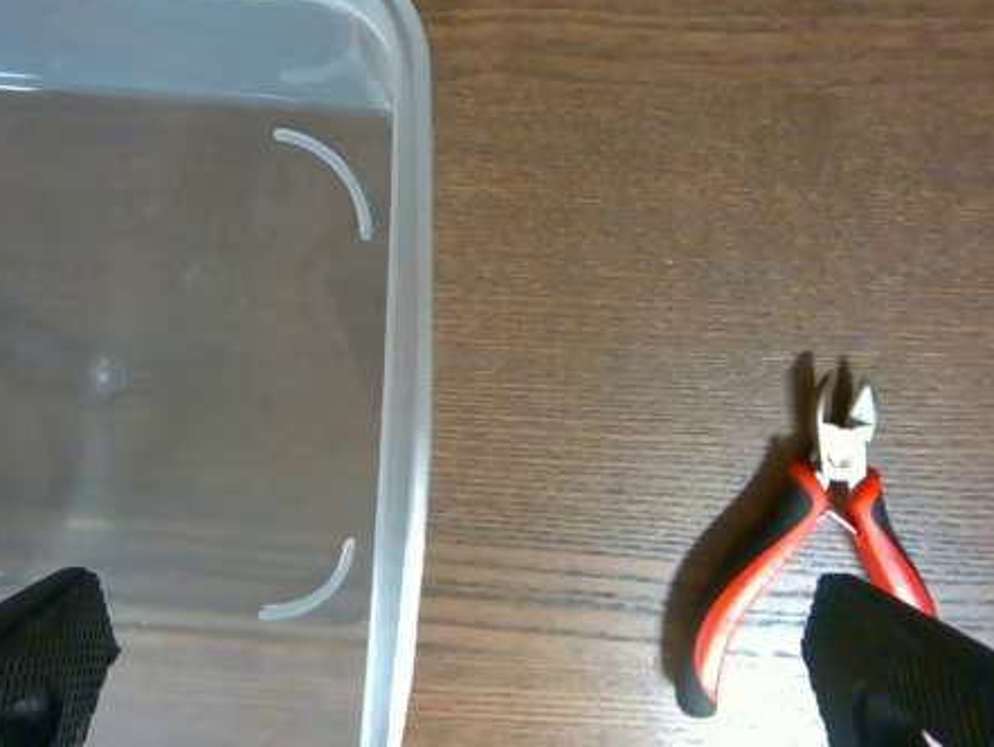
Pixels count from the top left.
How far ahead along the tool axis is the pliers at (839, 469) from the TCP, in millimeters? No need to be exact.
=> 99
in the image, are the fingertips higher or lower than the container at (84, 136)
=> Lower
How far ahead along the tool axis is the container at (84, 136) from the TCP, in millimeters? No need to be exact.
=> 140
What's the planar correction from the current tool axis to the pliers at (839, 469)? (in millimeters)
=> right by 109, then down by 46
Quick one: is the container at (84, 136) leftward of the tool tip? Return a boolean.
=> True
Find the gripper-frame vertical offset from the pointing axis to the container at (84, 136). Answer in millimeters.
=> up by 38
